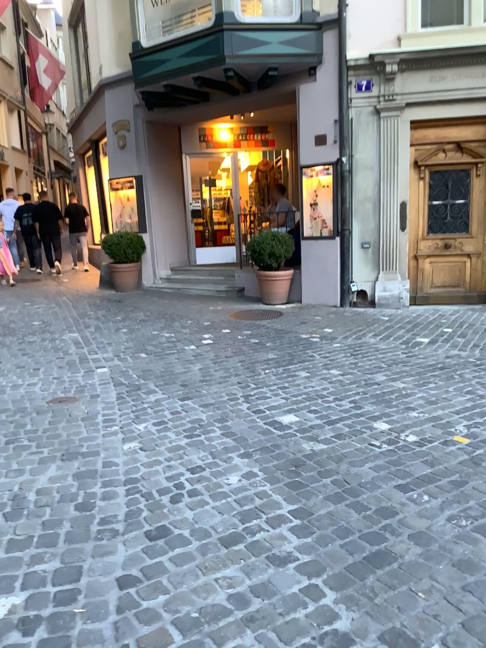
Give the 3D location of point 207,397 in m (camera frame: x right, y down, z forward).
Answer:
(-0.24, 0.57, 3.83)

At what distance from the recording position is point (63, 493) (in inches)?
97.6

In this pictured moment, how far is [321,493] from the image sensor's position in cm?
240

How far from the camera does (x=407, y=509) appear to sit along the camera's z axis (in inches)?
88.4

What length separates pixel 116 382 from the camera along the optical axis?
13.8 ft

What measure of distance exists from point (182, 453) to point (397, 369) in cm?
228

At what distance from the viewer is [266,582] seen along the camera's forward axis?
1.81m

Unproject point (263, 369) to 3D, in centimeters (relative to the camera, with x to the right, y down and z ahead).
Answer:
(18, 44, 452)

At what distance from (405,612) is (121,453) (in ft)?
5.60

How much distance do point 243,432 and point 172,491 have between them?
2.54 feet

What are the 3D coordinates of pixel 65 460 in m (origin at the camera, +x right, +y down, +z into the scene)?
(-0.93, 0.76, 2.83)

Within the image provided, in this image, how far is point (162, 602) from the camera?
5.71ft

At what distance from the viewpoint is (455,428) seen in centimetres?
314

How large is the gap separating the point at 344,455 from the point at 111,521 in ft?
4.01

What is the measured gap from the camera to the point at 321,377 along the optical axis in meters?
4.28

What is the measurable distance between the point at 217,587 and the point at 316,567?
1.16ft

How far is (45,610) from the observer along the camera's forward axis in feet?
5.70

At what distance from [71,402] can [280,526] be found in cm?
211
